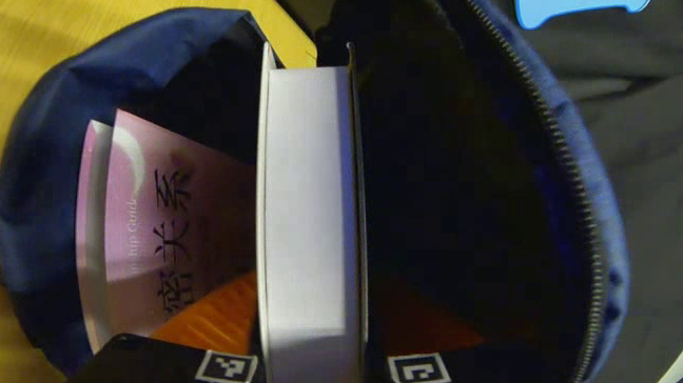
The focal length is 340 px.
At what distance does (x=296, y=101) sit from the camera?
11.9 cm

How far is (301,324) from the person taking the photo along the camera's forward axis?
10.3 cm

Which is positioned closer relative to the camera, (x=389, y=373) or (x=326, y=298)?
(x=389, y=373)

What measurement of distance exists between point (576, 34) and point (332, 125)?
37.8 centimetres

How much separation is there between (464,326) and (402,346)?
2.0 cm

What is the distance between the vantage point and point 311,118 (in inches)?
4.63

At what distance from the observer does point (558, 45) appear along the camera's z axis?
0.319 m

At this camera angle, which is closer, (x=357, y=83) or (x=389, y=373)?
(x=389, y=373)

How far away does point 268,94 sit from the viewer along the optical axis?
0.385ft

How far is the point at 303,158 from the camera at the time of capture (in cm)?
11.5

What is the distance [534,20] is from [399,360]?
0.381 m

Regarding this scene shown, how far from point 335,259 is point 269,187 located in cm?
3.5

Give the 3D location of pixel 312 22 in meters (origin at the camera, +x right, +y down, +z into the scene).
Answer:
(-0.038, -0.257, 0.400)

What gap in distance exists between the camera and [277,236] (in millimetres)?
109

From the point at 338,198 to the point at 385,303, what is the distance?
0.149 ft

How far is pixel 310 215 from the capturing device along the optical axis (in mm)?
111

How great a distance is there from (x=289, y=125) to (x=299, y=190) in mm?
27

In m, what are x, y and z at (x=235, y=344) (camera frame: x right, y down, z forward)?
(-0.031, 0.055, 0.091)

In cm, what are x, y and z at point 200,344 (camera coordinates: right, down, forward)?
(-4.1, 5.5, 8.7)

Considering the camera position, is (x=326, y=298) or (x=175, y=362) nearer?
(x=175, y=362)

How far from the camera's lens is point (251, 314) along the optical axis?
0.107 m
